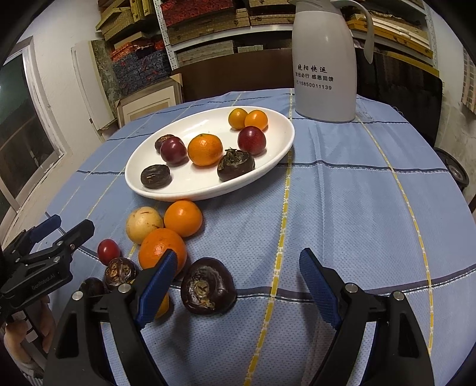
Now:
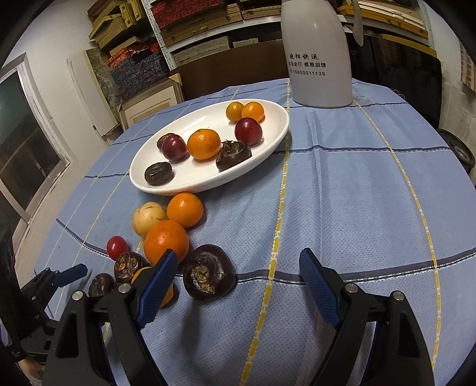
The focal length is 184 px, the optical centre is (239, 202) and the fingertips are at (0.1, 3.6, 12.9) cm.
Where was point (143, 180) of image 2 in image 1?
[139, 182]
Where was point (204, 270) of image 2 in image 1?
[204, 284]
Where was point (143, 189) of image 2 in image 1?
[138, 192]
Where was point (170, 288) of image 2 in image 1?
[166, 299]
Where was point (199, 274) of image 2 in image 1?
[198, 288]
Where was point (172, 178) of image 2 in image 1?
[170, 182]
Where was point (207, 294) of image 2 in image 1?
[206, 310]
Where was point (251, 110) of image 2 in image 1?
[255, 118]
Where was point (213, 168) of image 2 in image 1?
[214, 176]
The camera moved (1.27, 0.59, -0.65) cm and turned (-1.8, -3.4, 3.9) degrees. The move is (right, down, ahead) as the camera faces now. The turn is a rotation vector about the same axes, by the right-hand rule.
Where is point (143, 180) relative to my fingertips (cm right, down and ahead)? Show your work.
Match in image 1: (139, 182)
Lens distortion: too large to triangulate
Estimated depth ≈ 24.0 cm
Right of the camera ≈ -14.0 cm
Down from the camera ≈ -3.2 cm
From the fingertips = (right, down, depth) − fingertips = (-14.0, -3.2, 24.0) − (0.1, 3.6, 12.9) = (-14.1, -6.8, 11.1) cm
Would the fingertips close on that exact spot? no
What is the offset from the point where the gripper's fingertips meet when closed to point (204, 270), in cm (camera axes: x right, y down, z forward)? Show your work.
Match in image 1: (204, 284)
Lens distortion: small
With the camera's turn undone = (204, 284) rotated by (1.8, 3.4, -3.9) degrees = (221, 278)
Shift in x = 221 − 204 = 17 px
Pixels from centre = 221 − 239 = -18 px
Depth = (focal length × move right − pixels from centre × move ahead) / shift = (184 × 1.27 − (-18) × (-0.65)) / 17 = (233.68 − 11.7) / 17 = 221.98 / 17 = 13.1 cm
Right of the camera ≈ -2.7 cm
Down from the camera ≈ 5.2 cm
From the fingertips = (right, down, depth) − fingertips = (-2.7, 5.2, 13.1) − (0.1, 3.6, 12.9) = (-2.8, 1.6, 0.2) cm
Would the fingertips close on that exact spot? maybe
